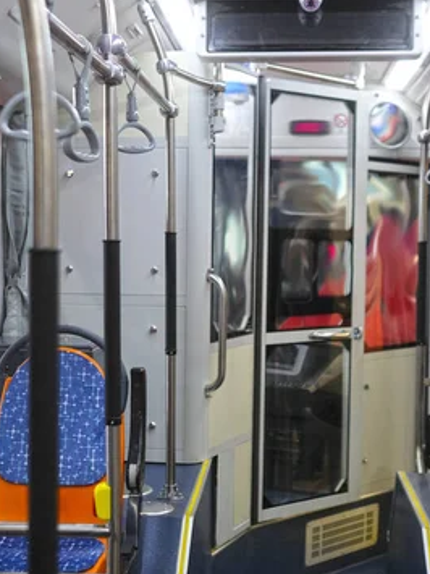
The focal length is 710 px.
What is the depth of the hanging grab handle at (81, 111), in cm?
184.9
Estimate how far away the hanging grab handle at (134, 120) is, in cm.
263.3
